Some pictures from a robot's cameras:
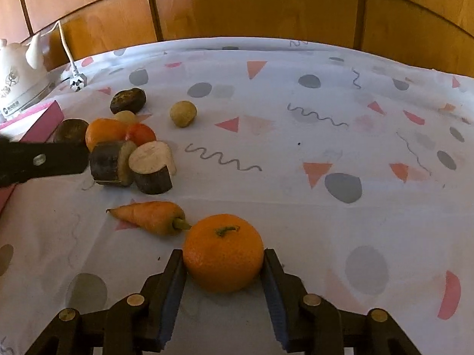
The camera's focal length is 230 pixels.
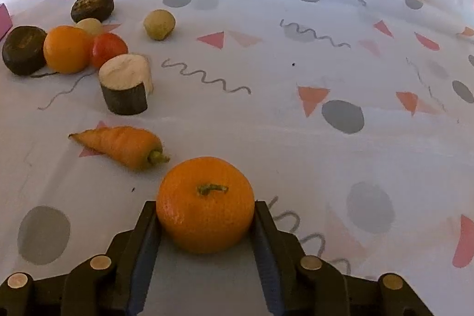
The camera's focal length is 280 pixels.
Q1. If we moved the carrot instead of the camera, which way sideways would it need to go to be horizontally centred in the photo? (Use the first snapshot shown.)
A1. right

